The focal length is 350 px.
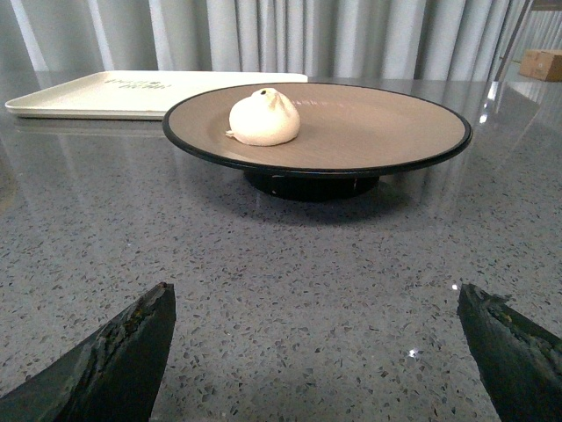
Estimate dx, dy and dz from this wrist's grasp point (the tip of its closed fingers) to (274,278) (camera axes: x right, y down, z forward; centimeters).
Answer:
(-1.1, 1.0, 8.0)

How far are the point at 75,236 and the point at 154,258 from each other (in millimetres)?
61

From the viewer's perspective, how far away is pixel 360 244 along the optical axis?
8.09 inches

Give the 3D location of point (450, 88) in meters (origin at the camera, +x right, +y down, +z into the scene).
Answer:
(0.304, -0.229, 0.625)

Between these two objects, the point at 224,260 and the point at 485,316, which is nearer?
the point at 485,316

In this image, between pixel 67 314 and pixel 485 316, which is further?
pixel 67 314

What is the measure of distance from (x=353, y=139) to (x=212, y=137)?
0.121 meters

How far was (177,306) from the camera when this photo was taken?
0.534ft

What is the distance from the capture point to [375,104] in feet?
1.082

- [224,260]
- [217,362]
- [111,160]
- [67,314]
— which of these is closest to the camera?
[217,362]

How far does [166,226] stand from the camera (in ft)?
0.735

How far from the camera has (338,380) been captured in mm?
130

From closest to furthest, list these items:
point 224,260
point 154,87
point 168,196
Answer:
point 224,260, point 168,196, point 154,87

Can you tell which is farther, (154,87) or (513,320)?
(154,87)

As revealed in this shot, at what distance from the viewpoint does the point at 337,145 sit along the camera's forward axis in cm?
29.2

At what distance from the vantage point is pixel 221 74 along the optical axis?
648mm

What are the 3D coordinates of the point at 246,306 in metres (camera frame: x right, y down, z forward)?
(-0.016, 0.042, 0.163)

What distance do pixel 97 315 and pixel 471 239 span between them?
0.208 metres

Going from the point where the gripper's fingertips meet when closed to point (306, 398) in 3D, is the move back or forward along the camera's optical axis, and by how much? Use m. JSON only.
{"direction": "forward", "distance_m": 0.024}

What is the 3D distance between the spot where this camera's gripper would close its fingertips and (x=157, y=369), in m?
0.045

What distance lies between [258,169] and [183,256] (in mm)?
64

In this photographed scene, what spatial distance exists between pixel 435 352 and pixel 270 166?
11.6cm

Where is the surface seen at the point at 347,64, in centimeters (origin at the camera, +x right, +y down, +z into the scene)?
(13.1, -30.0, 69.3)

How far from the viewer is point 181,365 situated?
5.36 inches

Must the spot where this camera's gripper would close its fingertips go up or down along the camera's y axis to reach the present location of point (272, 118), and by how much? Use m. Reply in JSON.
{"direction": "up", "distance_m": 0.095}

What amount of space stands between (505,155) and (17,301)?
0.392 m

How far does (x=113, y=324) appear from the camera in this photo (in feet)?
0.258
